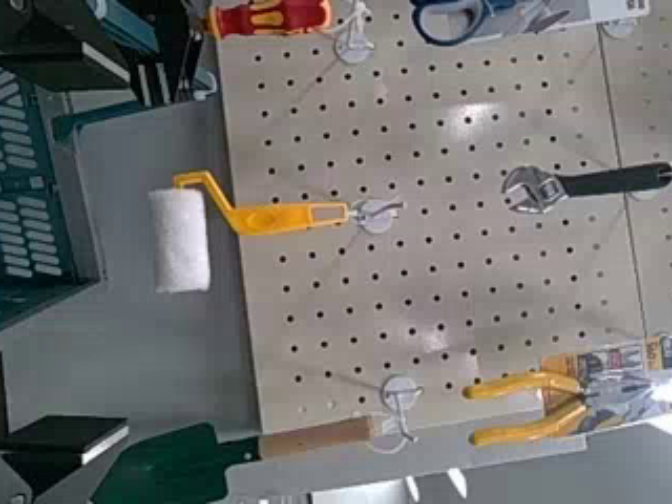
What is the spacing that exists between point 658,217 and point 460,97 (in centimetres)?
24.1

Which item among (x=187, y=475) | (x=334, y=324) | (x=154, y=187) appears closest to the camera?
(x=187, y=475)

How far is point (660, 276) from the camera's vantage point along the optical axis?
455 mm

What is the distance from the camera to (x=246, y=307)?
1.445 feet

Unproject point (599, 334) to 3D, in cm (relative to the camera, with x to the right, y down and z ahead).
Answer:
(26.8, 8.5, 45.0)

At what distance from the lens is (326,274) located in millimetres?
444

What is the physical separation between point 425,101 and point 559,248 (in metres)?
0.202

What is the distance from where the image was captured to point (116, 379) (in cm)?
47.2

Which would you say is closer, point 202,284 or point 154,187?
point 202,284

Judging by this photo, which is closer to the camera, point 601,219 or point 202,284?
point 202,284

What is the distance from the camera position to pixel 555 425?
1.177 feet

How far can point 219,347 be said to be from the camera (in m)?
0.475

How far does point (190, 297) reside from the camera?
477 millimetres

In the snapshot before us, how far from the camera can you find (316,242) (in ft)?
1.460

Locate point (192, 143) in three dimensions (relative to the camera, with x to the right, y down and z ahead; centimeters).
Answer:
(-15.1, -11.4, 48.4)

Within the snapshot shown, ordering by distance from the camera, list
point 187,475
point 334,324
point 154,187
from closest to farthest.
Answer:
1. point 187,475
2. point 334,324
3. point 154,187

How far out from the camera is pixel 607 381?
14.21 inches

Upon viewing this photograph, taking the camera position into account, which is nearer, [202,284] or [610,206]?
[202,284]

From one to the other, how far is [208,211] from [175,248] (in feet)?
0.446

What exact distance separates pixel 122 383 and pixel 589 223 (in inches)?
19.93

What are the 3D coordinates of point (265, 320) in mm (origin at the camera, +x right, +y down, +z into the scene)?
(-67, 66, 440)

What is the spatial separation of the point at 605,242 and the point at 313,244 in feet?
0.977
